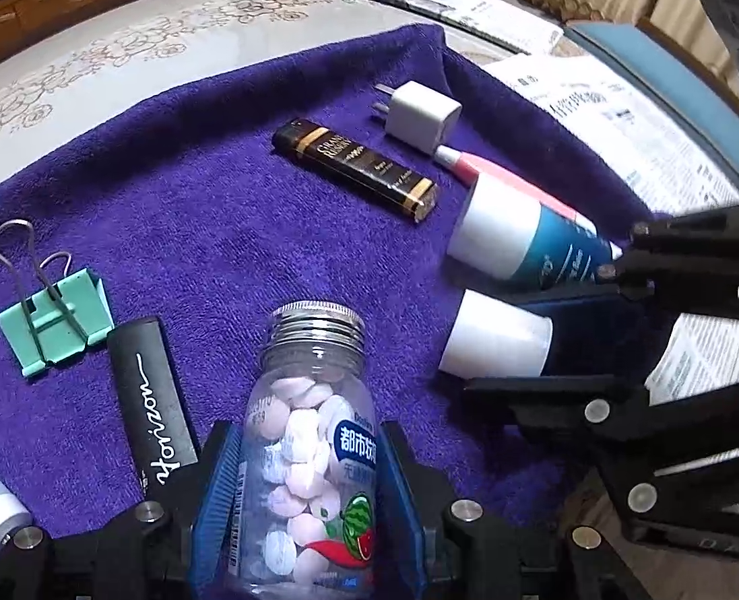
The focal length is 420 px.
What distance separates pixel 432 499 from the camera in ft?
0.267

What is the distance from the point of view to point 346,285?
0.153 m

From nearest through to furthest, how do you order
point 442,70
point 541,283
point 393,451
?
point 393,451 → point 541,283 → point 442,70

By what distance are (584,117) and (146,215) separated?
30.9 cm

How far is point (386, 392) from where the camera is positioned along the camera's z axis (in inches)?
5.33

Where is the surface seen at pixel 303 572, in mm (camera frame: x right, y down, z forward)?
(-12, 56, 71)

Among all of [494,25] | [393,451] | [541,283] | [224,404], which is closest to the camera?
[393,451]

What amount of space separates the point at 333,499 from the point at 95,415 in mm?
88

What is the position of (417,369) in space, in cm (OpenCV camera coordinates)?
(1.7, 2.4, 14.2)

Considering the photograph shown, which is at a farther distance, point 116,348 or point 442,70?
point 442,70

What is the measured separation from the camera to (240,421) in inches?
4.78

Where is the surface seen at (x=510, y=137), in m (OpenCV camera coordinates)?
(0.080, -0.089, 0.208)

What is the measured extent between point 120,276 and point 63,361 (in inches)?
1.59

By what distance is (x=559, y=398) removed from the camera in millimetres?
105

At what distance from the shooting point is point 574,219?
181 millimetres

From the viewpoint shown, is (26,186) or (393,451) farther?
(26,186)

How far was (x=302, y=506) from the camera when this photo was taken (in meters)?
0.080

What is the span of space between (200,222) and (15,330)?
0.283 feet

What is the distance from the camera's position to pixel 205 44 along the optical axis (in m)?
0.255

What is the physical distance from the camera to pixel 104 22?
1.135 m

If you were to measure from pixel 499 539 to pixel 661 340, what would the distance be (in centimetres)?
10.8

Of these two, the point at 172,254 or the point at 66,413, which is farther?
the point at 172,254

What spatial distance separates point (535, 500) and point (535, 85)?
295 millimetres
